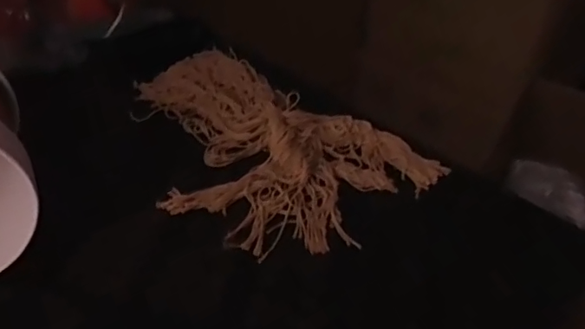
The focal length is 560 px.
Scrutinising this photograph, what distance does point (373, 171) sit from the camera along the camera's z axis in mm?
590

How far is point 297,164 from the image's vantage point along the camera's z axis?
22.86 inches

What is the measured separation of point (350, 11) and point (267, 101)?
1.080m

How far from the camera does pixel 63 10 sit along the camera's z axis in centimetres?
73.4

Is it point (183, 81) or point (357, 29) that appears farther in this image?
point (357, 29)

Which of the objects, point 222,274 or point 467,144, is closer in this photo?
point 222,274

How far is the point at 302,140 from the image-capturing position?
0.614 m

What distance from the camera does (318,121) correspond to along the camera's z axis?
64.1 cm

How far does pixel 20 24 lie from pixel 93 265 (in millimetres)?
354

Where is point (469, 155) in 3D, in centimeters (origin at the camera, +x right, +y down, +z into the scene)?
(38.3, -2.0, 121.0)

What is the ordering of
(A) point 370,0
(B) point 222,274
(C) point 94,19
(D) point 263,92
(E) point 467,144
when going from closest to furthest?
(B) point 222,274 → (D) point 263,92 → (C) point 94,19 → (E) point 467,144 → (A) point 370,0

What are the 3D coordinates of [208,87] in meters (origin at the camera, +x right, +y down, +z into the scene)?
(-0.101, -0.092, 0.667)

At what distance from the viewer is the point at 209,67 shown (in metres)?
0.707

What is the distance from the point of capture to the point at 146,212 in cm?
53.8

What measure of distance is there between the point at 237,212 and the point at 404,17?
0.983 m

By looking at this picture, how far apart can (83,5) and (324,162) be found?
0.413 meters

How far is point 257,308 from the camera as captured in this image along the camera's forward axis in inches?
19.18

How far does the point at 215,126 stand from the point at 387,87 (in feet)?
2.991

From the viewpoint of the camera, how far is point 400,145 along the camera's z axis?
613mm

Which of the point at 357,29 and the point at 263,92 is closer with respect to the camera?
the point at 263,92

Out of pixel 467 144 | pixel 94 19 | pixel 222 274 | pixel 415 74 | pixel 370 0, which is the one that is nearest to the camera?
pixel 222 274

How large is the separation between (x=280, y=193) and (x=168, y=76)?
0.261 meters

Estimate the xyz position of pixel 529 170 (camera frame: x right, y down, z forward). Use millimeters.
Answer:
(293, 8, 693)
